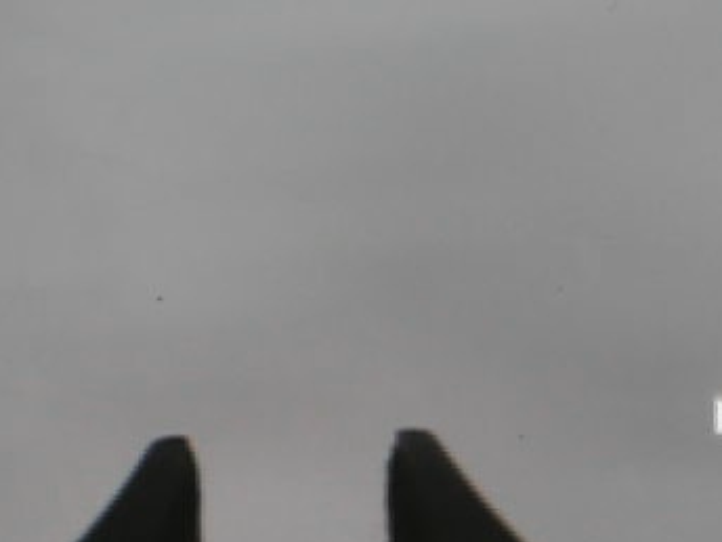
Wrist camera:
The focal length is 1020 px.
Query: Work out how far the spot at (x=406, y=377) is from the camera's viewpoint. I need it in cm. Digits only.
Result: 27.3
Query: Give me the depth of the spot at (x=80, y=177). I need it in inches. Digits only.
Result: 11.1
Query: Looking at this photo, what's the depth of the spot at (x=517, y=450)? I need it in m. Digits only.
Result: 0.273
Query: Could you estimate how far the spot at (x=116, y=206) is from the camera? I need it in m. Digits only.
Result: 0.280
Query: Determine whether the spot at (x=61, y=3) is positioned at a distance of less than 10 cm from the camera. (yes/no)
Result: No
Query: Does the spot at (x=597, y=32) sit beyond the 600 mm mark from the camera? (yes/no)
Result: No
